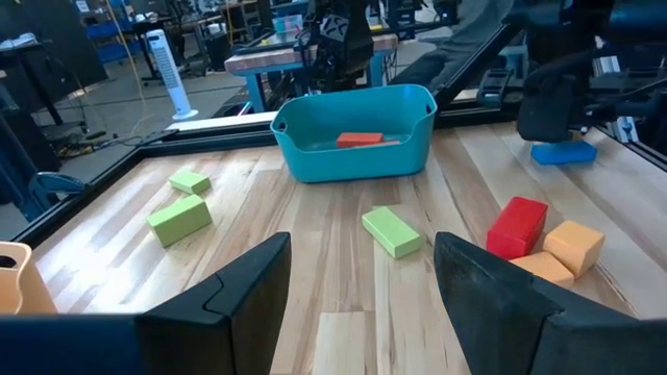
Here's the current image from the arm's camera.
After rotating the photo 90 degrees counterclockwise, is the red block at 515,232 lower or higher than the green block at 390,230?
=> Higher
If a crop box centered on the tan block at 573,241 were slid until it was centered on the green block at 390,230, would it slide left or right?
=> Left
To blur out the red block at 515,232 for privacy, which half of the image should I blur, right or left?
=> Right
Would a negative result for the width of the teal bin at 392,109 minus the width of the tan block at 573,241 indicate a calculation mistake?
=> Yes
